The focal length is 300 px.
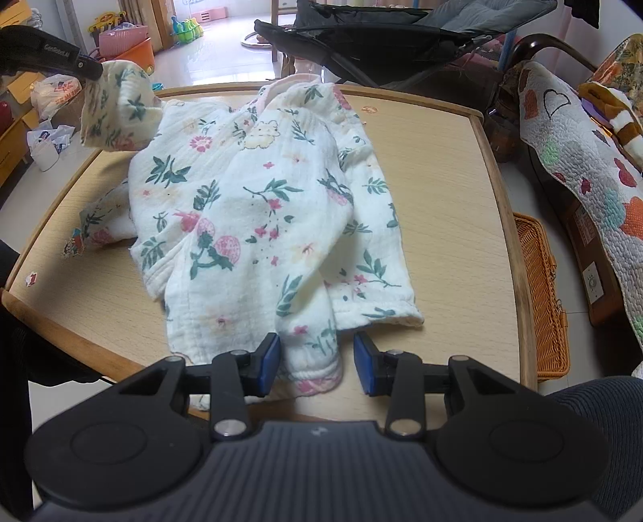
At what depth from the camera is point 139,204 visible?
0.637 feet

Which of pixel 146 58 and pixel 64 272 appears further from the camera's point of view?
pixel 146 58

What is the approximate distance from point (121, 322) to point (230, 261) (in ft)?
0.35

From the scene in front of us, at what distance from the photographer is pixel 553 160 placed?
61.9cm

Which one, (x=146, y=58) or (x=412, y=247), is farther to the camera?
(x=146, y=58)

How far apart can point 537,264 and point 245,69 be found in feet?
5.94

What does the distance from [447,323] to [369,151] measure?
0.17 metres

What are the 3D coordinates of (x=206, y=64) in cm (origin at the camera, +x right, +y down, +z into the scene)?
(-78.5, -144.5, 162.0)

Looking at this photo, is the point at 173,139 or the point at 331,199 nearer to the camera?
the point at 331,199

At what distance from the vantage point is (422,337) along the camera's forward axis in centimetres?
17.5

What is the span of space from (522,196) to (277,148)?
1.07 m

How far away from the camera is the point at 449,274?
19.9cm

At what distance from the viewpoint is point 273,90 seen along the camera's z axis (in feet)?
0.92

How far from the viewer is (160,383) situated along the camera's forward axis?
7.4 centimetres

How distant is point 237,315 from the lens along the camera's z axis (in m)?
0.15

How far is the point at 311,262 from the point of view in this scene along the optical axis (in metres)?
0.15

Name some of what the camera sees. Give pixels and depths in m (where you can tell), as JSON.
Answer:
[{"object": "white floral garment", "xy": [257, 201], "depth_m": 0.160}, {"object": "wicker basket", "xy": [543, 297], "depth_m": 0.531}, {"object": "wooden table", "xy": [450, 209], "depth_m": 0.232}, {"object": "quilt-covered sofa", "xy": [583, 169]}, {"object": "sleeve", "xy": [117, 109], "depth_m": 0.210}]

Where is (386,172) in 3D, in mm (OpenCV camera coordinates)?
(61, -89, 255)
